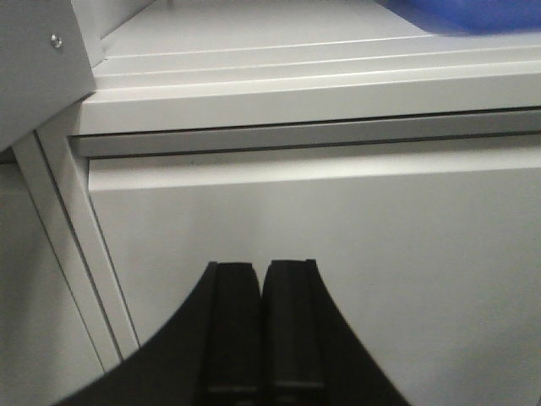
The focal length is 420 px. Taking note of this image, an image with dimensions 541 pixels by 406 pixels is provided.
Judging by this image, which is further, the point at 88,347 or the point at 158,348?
the point at 88,347

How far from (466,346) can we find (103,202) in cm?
34.9

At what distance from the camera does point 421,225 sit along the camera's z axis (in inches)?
12.60

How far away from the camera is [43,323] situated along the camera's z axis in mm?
385

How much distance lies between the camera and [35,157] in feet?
0.980

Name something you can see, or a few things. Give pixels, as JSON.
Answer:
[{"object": "tray", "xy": [473, 13]}]

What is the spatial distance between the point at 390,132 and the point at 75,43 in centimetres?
21.0

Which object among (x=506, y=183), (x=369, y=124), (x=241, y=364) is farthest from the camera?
(x=506, y=183)

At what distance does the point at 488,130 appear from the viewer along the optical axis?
0.922 ft

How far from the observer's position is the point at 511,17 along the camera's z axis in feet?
1.015

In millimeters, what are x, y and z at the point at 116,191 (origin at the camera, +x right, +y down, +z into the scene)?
(-108, 5, 313)

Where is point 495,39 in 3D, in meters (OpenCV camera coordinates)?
(0.172, -0.106, 0.307)

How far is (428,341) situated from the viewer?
390 mm

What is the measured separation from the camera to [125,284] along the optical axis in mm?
360

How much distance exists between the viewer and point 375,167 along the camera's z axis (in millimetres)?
299

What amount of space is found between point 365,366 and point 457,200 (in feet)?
0.880

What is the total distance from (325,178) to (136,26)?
0.299 metres
